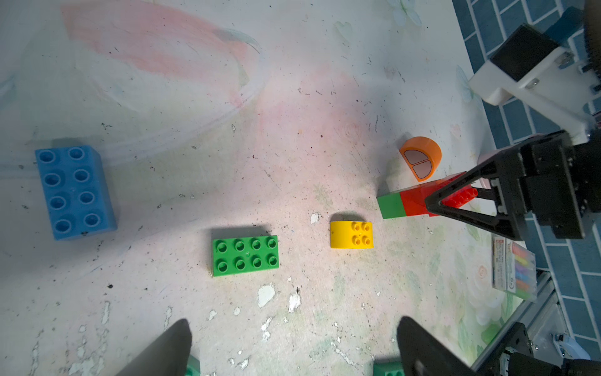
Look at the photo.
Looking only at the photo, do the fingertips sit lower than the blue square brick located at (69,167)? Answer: Yes.
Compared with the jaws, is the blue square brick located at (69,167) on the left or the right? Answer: The answer is left.
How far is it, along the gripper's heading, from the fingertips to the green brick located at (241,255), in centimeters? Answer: 9.5 centimeters forward.
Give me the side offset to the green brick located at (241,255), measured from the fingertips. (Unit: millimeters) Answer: I'd say 50 millimeters to the left.
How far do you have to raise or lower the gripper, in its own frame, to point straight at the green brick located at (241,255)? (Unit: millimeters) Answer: Shift 45 millimeters down.
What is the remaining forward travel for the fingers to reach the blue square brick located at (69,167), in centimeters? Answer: 9.0 centimeters forward.
